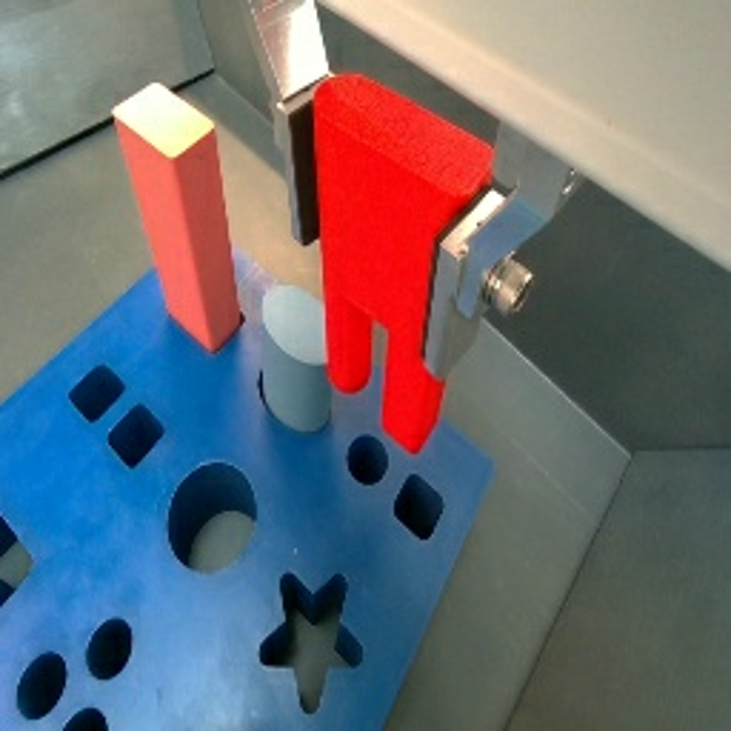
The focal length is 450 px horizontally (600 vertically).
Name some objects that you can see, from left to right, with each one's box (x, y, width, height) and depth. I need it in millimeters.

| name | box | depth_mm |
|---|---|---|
| blue board with holes | [0, 257, 491, 474] | 257 |
| red rectangular block | [114, 83, 126, 268] | 185 |
| gray cylinder | [263, 286, 68, 145] | 218 |

